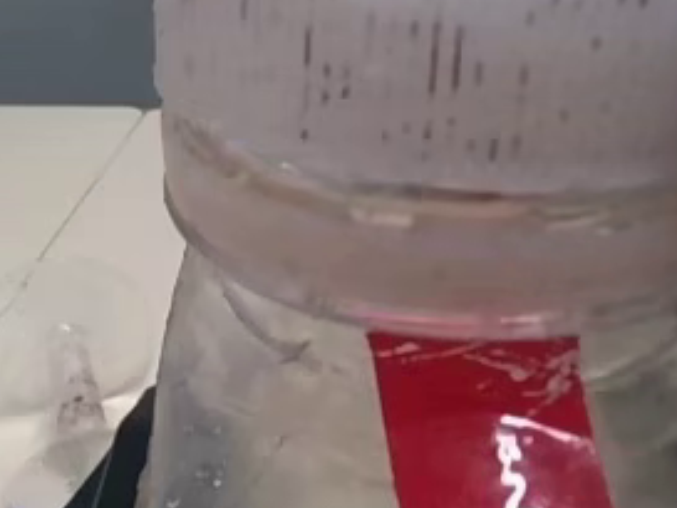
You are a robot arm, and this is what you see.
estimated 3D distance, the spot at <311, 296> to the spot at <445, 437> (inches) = 0.5
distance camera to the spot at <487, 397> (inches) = 2.3
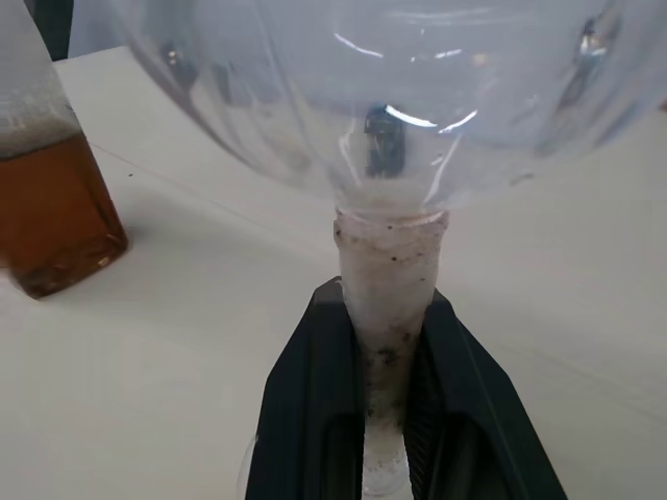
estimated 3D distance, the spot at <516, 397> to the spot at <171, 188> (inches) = 10.0
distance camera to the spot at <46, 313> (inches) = 7.7
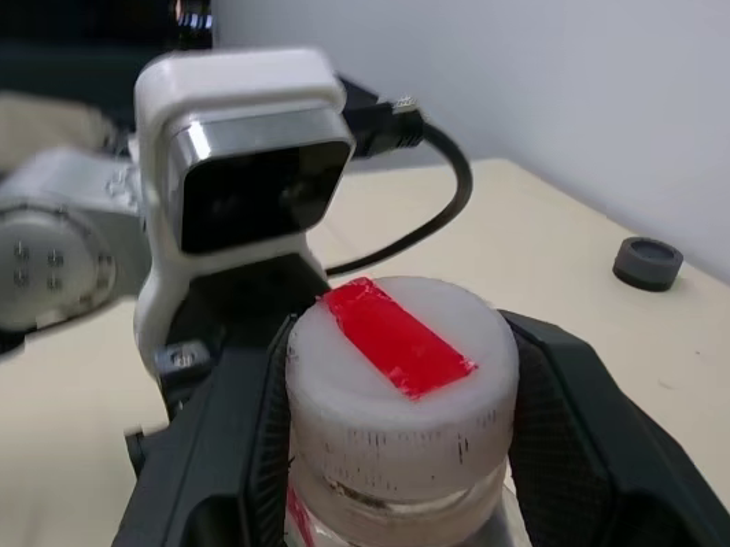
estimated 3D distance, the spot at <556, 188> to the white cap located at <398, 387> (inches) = 29.7
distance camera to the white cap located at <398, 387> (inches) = 3.1
